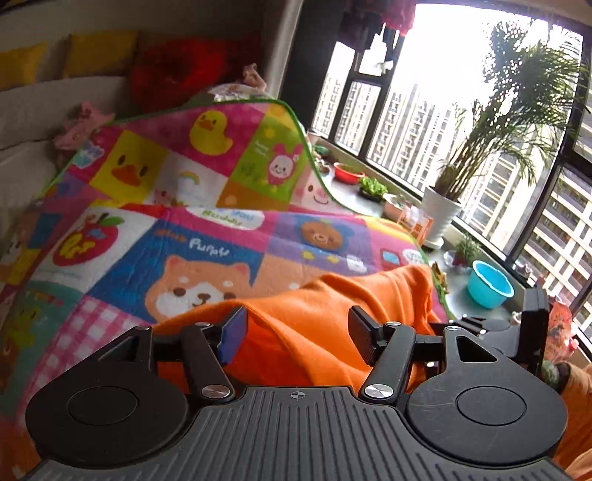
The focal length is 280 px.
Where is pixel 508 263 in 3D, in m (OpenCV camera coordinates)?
(1.572, 0.142, 1.605)

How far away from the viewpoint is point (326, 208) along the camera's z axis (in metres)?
0.807

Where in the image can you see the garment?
(374, 292)

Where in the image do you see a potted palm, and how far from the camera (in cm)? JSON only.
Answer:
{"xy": [444, 214], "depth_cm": 170.4}

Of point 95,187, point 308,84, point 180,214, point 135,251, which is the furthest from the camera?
point 308,84

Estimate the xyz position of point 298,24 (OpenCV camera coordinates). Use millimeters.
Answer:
(8, -943, 913)

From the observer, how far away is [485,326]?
11.39 inches

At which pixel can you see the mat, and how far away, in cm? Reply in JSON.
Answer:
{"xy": [207, 252], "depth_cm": 39.5}

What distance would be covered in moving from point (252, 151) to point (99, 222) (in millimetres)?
426

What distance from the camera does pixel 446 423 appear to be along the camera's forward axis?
0.151 ft

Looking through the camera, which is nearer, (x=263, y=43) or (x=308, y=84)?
(x=263, y=43)

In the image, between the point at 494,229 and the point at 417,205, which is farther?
the point at 417,205

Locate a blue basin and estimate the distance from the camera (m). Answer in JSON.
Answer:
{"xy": [488, 286], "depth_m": 1.381}

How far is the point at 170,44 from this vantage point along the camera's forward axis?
84.6 centimetres

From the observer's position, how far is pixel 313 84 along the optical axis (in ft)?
3.902

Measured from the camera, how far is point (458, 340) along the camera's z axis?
0.084 m

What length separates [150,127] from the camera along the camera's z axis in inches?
25.12

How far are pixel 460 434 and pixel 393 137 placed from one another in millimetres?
3036

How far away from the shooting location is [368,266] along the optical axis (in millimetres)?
477

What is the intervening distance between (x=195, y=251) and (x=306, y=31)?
1.126 metres

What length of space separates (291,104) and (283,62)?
0.246 metres
